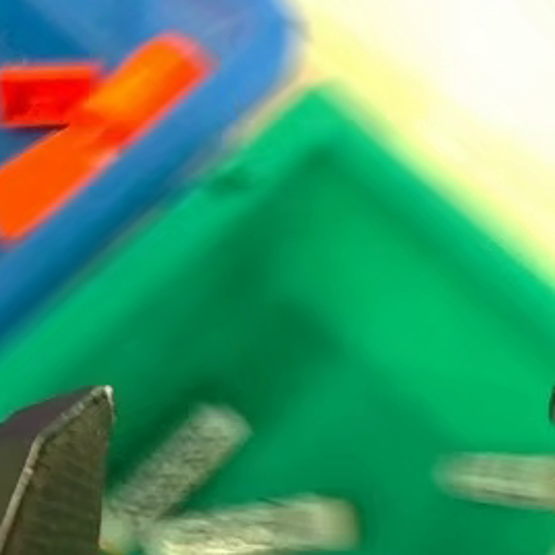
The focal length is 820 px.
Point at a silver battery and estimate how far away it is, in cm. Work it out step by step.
Location: (195, 450)
Opposite edges: (147, 457), (188, 498)
Size in pixels = √((188 − 147)² + (498 − 457)²) = 58 px
True size ≈ 1.5 cm
Distance = focal length × true size ÷ size in pixels = 820 × 1.5 ÷ 58 = 21.2 cm
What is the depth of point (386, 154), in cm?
18.1
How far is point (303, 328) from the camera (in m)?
0.231
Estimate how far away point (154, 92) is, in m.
0.224
